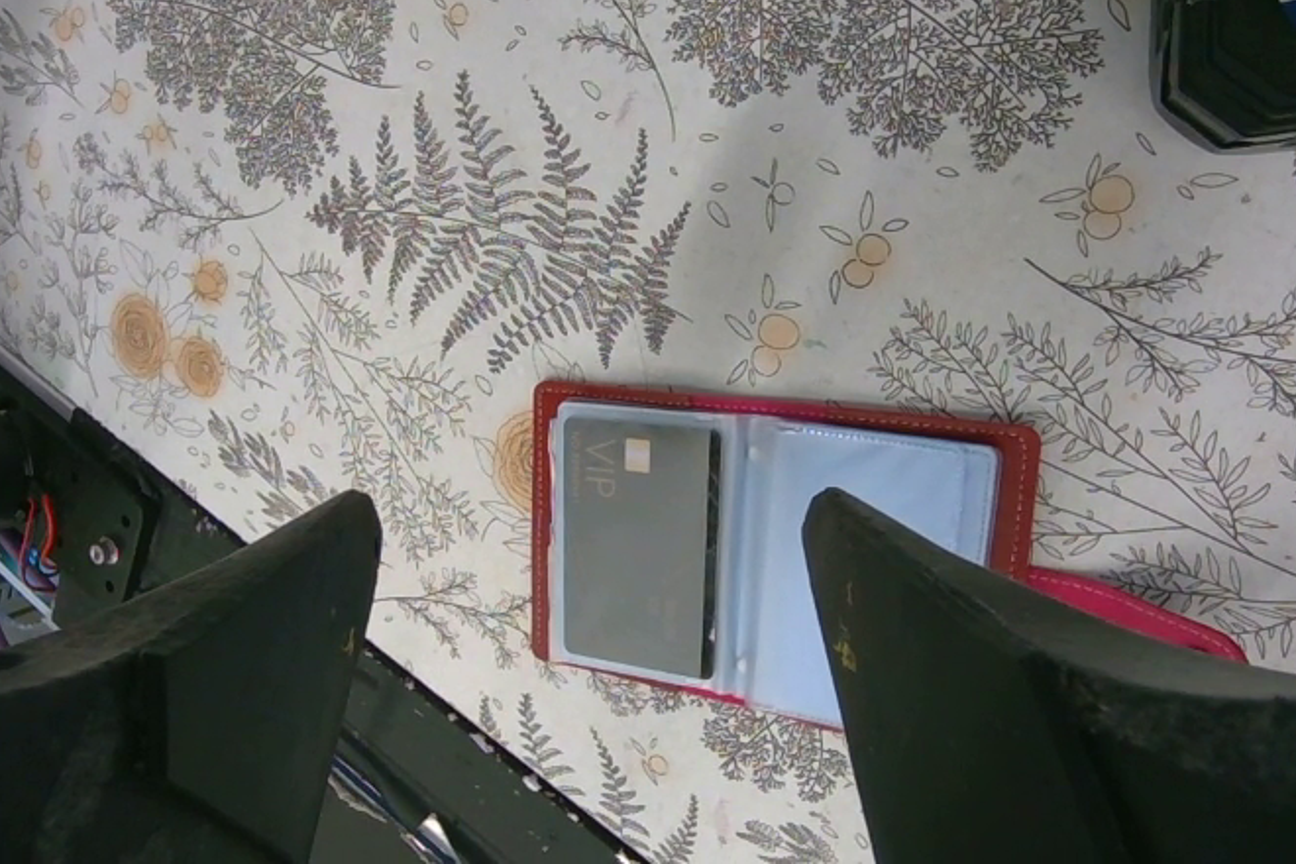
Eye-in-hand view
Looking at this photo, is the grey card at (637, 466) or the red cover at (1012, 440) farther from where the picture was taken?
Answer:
The grey card.
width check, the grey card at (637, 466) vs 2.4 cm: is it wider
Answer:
Yes.
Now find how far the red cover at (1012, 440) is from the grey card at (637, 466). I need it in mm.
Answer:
112 mm.
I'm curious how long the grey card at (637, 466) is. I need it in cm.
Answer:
8.4 cm.
